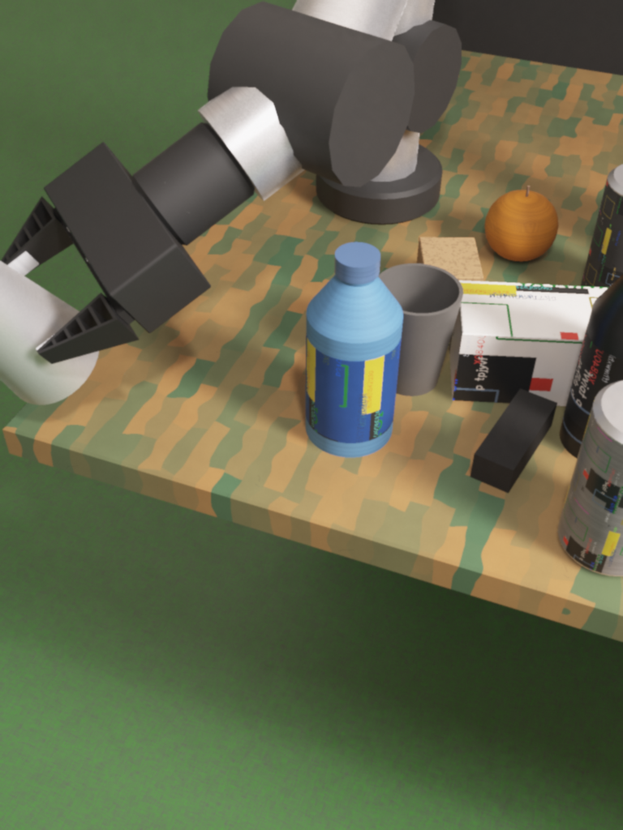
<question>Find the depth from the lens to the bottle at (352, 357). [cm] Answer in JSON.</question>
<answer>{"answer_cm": 63.9}</answer>
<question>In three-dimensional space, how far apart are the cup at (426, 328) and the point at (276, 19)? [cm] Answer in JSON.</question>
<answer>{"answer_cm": 23.7}</answer>
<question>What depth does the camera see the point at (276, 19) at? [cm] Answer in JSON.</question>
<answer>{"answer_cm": 62.9}</answer>
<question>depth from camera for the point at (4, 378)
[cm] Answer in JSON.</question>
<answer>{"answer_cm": 66.8}</answer>
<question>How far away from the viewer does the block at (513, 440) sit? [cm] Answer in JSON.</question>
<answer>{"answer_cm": 68.6}</answer>
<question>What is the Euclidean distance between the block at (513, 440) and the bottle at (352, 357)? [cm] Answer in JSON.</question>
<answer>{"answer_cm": 14.0}</answer>
